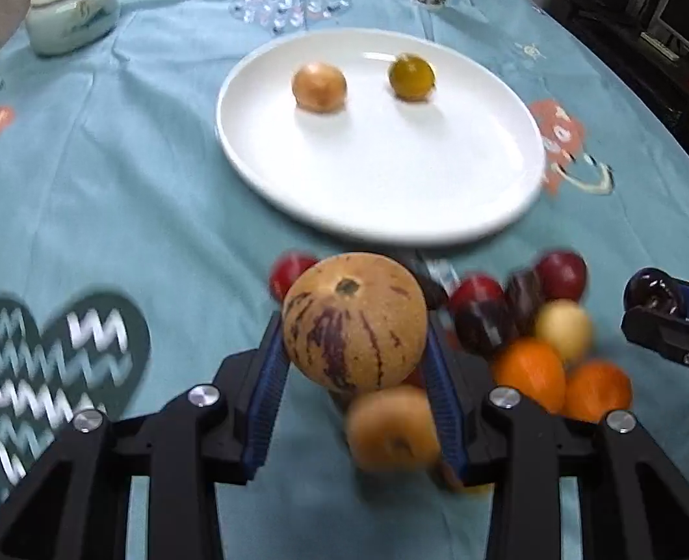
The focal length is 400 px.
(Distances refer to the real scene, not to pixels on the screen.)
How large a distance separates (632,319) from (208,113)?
1.073 ft

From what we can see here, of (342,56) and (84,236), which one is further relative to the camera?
(342,56)

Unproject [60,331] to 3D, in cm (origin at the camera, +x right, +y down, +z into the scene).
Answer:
(-17.0, 3.8, 19.6)

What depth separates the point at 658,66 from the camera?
0.697 meters

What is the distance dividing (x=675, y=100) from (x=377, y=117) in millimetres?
987

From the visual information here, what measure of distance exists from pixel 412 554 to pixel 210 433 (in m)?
0.148

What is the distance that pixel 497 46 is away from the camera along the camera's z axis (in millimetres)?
413

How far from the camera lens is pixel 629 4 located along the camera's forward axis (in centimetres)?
88.5

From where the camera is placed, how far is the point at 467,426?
74mm

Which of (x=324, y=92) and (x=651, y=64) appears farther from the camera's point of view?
(x=651, y=64)

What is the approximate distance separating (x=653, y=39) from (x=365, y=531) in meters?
1.362

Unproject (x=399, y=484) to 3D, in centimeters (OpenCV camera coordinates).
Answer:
(2.6, 10.3, 17.9)

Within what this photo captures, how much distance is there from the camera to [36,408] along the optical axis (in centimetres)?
17.1

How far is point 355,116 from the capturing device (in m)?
0.307

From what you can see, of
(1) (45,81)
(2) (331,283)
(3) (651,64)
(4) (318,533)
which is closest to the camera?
(2) (331,283)

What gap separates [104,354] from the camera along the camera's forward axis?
0.641ft

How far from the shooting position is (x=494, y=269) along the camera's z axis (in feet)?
0.828

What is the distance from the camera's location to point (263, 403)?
8.5cm

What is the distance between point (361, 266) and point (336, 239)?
0.449 feet

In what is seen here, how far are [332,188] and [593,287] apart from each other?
0.203m

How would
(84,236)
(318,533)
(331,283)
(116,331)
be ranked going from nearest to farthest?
(331,283) < (318,533) < (116,331) < (84,236)

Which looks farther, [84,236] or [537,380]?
[84,236]

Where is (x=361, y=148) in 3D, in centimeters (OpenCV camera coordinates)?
(1.2, -9.8, 28.9)
